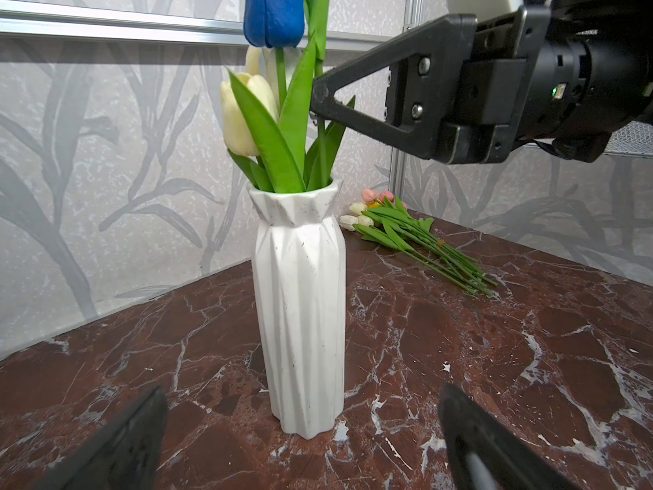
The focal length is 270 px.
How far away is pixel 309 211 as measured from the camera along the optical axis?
0.186 m

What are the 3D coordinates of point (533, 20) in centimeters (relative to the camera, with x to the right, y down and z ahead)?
(9.0, -9.3, 12.9)

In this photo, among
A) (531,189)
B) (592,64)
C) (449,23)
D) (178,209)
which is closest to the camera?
(449,23)

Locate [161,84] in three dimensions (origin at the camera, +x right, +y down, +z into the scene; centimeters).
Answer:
(-26.8, -24.4, 42.1)

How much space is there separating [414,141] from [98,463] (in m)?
0.184

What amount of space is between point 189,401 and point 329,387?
17.6cm

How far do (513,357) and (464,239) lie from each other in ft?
1.079

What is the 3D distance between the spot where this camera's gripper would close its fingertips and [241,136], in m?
0.133

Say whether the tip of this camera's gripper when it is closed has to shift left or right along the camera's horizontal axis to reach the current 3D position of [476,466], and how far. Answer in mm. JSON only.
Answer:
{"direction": "right", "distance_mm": 51}

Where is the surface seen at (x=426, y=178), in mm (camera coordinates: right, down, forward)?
(282, -178, 818)

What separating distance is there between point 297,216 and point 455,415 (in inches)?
5.11

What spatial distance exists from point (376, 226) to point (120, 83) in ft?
1.862

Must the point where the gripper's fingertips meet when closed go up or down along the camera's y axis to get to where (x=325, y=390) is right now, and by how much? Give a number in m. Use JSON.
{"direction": "down", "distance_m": 0.077}

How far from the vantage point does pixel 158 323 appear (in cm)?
41.6

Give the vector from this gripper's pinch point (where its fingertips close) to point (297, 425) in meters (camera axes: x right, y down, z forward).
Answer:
(-0.020, 0.112, 0.171)

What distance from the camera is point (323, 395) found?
261 mm

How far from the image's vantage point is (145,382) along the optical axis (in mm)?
328

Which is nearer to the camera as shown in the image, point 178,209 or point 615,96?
point 615,96

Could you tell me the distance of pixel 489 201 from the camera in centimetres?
71.4

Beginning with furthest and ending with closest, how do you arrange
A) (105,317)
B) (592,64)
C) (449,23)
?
(105,317)
(592,64)
(449,23)

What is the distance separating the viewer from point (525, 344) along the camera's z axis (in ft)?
1.299

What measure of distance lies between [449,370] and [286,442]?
214 mm

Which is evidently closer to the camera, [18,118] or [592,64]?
[592,64]

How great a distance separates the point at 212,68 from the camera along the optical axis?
462 millimetres

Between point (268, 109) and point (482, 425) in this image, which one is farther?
point (268, 109)

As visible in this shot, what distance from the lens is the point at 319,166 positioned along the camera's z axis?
7.37 inches

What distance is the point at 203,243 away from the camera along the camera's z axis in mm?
548
